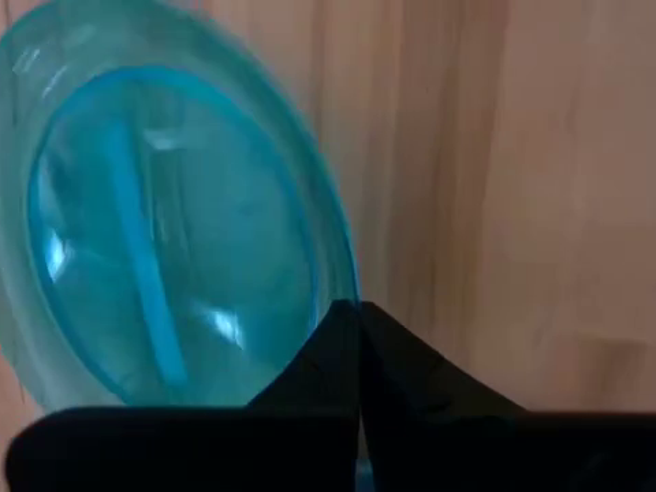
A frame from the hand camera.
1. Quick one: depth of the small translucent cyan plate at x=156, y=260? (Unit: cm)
approximately 14.4 centimeters
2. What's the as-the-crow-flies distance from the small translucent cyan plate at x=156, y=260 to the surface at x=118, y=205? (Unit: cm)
approximately 2.2 centimeters
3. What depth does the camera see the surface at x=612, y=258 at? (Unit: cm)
approximately 11.5 centimeters
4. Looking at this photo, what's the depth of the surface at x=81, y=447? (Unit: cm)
approximately 3.4 centimeters
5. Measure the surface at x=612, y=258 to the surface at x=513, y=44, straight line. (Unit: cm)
approximately 6.1 centimeters
